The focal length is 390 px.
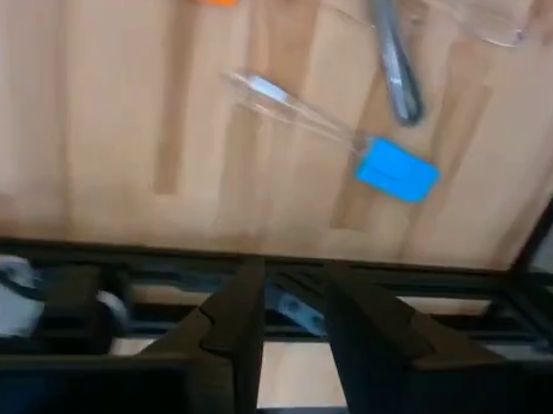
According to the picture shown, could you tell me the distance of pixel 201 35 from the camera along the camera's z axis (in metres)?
0.222

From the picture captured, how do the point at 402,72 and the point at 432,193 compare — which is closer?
the point at 402,72

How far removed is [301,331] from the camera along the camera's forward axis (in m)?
0.319

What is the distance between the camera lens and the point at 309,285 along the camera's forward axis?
283 mm

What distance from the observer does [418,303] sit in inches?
13.62

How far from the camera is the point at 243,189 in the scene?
0.274 meters

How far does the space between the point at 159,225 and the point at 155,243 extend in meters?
0.016

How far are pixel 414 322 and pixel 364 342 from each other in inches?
0.43

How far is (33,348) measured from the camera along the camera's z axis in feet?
0.648

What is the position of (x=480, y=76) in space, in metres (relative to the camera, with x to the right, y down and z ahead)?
(0.138, -0.089, 0.268)

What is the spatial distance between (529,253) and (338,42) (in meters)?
0.258

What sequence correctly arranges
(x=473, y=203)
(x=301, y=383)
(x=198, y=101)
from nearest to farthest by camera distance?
(x=198, y=101), (x=473, y=203), (x=301, y=383)

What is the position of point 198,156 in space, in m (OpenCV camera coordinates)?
(-0.052, -0.033, 0.256)

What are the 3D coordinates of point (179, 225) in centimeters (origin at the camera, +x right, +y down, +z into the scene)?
(-7.0, 1.3, 27.8)

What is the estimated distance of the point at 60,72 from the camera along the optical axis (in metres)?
0.216

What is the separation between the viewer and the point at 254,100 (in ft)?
0.807

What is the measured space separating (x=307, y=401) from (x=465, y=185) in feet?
0.860

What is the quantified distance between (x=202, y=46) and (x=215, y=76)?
0.060ft

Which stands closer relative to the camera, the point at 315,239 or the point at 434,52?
the point at 434,52

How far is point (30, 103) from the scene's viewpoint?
221 mm

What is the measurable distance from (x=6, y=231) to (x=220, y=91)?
0.567ft

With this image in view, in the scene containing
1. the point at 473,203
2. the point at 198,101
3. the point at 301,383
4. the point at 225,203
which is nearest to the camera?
the point at 198,101

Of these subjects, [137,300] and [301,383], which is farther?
[301,383]
